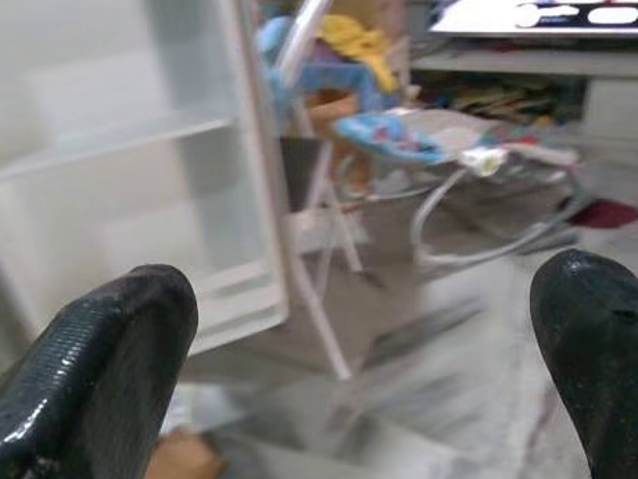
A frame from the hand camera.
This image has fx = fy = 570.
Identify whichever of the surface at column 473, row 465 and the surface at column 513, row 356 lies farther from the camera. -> The surface at column 513, row 356 lies farther out.
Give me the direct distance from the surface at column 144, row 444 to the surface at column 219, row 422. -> Around 43.4 inches.
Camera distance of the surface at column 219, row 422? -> The surface at column 219, row 422 sits about 43.9 inches away.
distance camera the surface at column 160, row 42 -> Close to 29.3 inches.
